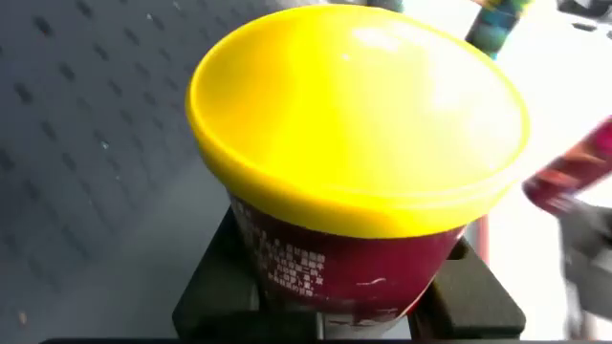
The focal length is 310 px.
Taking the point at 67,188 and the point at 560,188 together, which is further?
the point at 560,188

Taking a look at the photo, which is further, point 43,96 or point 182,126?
point 182,126

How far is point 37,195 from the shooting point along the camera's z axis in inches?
7.76

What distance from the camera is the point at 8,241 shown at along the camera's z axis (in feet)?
0.62

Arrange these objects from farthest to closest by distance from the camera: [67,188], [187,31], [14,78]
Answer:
[187,31] → [67,188] → [14,78]

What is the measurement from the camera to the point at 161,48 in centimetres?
25.4

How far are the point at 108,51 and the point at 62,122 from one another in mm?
56

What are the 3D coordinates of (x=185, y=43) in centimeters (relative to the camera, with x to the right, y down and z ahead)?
(-10.8, -12.0, 27.9)

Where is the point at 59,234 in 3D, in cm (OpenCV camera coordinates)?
(-17.6, 4.1, 22.1)

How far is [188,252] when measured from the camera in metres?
0.26

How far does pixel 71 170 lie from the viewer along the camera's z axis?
214 millimetres

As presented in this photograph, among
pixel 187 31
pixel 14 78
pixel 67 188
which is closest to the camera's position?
pixel 14 78

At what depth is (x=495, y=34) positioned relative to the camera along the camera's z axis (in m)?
0.39

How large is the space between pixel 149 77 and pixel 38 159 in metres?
0.10

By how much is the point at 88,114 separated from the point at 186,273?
0.14 metres

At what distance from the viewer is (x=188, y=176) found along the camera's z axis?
317mm

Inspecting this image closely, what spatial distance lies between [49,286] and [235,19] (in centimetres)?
29.7

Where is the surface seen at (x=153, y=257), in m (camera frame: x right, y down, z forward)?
(-0.125, 0.066, 0.254)

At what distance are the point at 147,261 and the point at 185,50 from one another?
0.19m

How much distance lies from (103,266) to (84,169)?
7.9 cm

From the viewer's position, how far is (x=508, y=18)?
0.38 metres

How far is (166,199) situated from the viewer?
0.29 metres

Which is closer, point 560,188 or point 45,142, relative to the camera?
point 45,142
